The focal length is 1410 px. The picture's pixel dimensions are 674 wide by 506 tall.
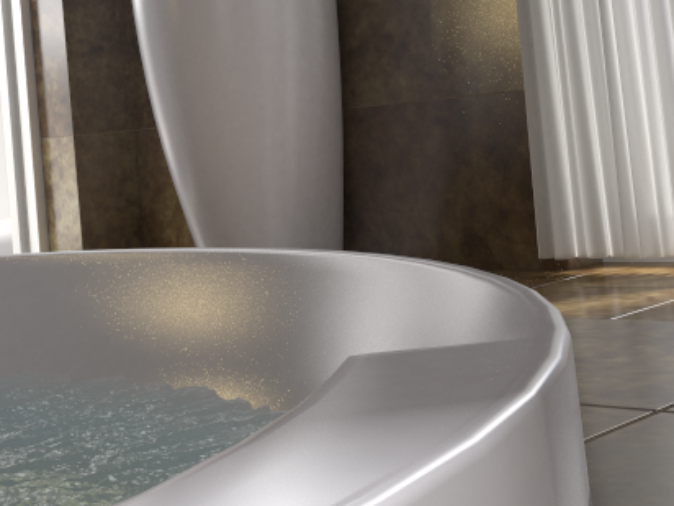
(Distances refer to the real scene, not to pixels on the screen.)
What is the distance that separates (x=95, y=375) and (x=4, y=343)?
0.51 feet

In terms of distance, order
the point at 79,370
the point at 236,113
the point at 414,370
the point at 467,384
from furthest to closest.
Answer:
the point at 236,113
the point at 79,370
the point at 414,370
the point at 467,384

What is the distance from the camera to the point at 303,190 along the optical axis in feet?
9.82

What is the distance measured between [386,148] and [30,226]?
1049 mm

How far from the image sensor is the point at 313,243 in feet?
10.0

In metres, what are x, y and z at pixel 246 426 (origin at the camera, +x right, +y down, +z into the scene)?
(-0.08, 0.15, 1.28)

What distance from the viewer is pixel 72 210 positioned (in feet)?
11.7

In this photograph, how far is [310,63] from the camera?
2940 millimetres

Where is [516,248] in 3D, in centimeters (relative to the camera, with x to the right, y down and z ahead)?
(36, -2, 293)

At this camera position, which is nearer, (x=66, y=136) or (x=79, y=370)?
(x=79, y=370)

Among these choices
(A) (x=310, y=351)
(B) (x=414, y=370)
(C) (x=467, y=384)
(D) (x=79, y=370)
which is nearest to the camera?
(C) (x=467, y=384)

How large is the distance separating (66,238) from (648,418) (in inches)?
109

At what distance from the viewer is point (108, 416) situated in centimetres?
136

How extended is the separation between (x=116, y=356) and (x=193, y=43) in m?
1.41

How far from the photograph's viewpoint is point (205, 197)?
297 centimetres

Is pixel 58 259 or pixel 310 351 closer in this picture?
pixel 310 351

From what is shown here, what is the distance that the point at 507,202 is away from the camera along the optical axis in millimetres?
2925

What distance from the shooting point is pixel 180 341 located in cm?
151

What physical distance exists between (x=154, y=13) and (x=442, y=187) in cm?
71

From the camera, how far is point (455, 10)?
2939 mm

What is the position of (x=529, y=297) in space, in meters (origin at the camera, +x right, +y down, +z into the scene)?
(0.12, 0.03, 0.95)

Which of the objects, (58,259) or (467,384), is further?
(58,259)

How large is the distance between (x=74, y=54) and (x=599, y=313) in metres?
1.74
